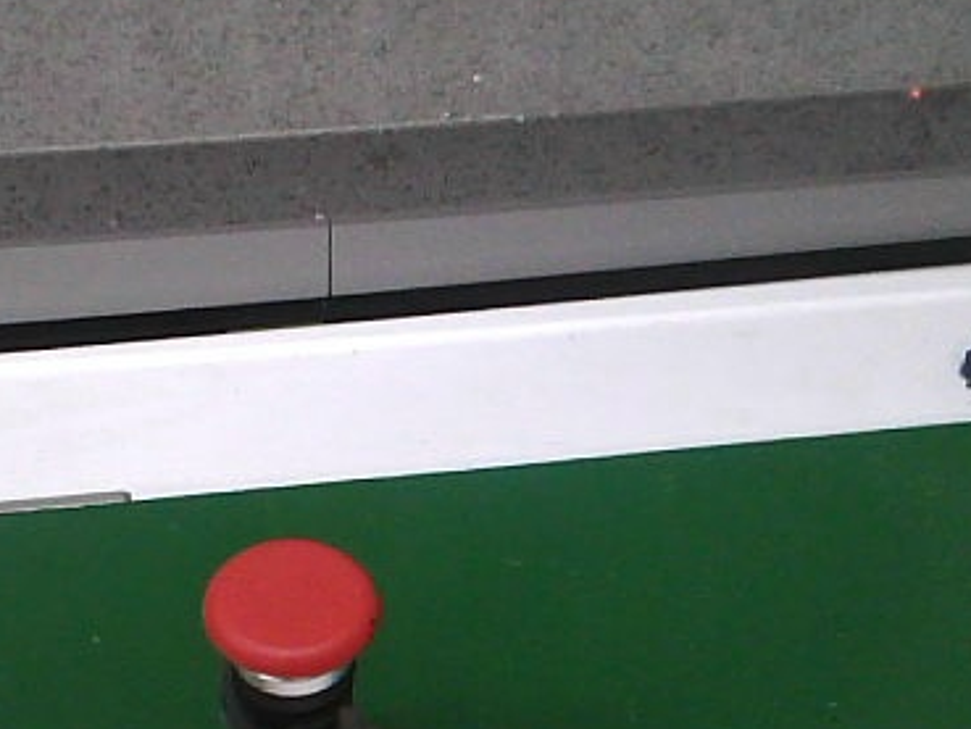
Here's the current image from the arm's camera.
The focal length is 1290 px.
Which object, the red-capped button @ 290,603 or the green conveyor belt @ 780,656, has more distance to the camera?
Answer: The green conveyor belt.
how wide would u say the red-capped button @ 290,603 is
Round it.
Answer: 4 centimeters.
